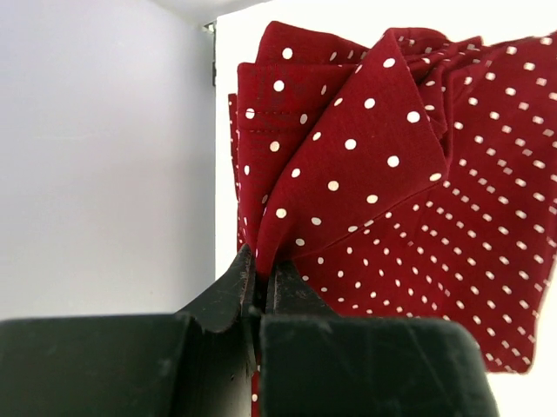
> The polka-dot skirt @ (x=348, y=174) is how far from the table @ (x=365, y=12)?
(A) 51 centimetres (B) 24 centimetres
(B)
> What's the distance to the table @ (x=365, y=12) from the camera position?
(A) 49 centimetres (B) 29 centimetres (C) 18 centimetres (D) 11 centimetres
(B)
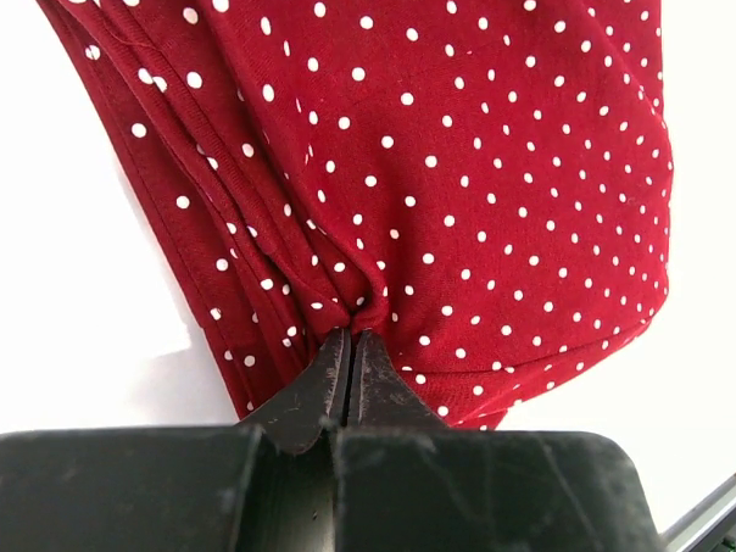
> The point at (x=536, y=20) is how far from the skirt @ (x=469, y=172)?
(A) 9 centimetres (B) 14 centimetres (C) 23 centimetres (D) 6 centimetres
(D)
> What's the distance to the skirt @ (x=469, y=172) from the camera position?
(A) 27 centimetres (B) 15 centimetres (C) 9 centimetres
(B)
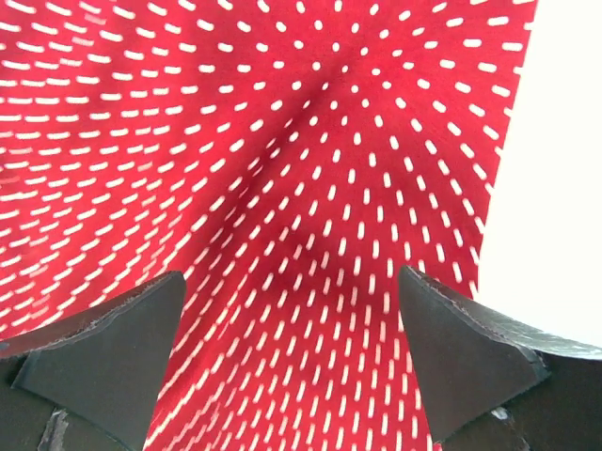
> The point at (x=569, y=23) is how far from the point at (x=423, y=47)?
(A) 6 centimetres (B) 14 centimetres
(A)
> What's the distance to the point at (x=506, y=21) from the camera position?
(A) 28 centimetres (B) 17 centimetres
(B)
